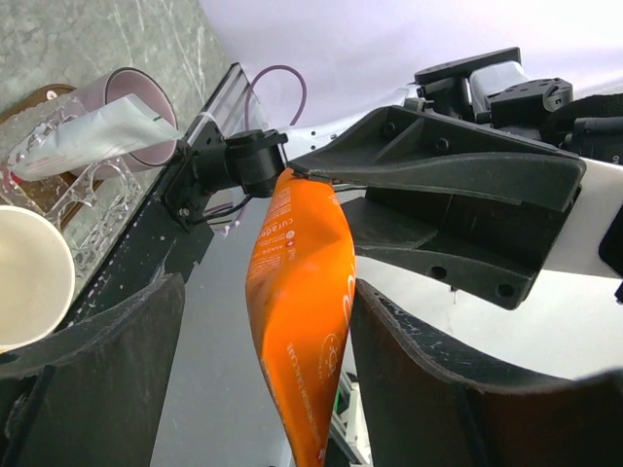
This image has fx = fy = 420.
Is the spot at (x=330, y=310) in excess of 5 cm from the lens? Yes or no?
yes
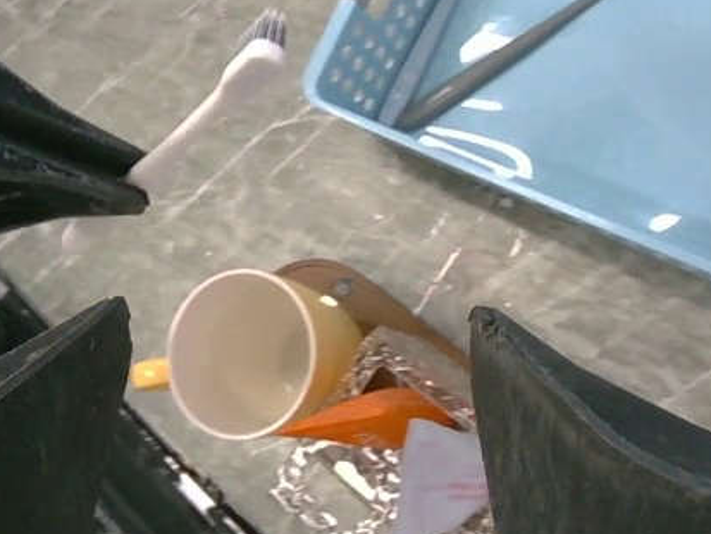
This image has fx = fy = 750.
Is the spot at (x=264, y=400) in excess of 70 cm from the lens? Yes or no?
no
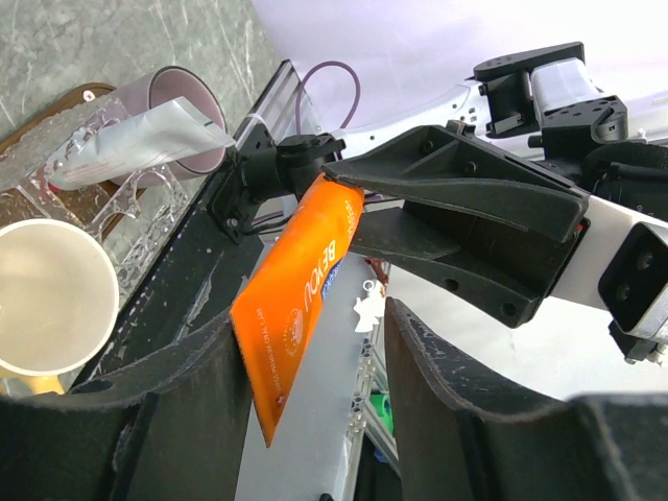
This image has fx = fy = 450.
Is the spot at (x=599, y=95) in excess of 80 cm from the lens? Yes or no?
no
